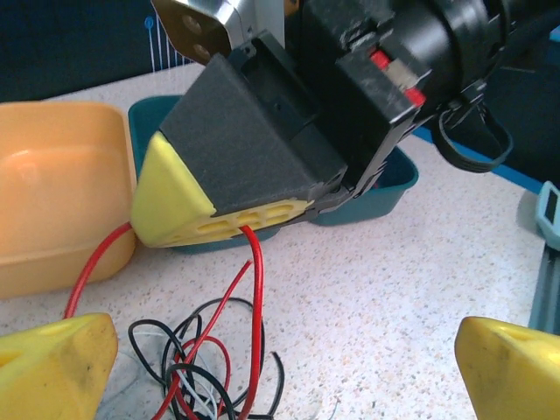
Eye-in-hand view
the orange bin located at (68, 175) forward separation from fingertips along the gripper's pointing direction	31.0 centimetres.
the orange bin lateral offset from jaws	Left by 26.3 centimetres.
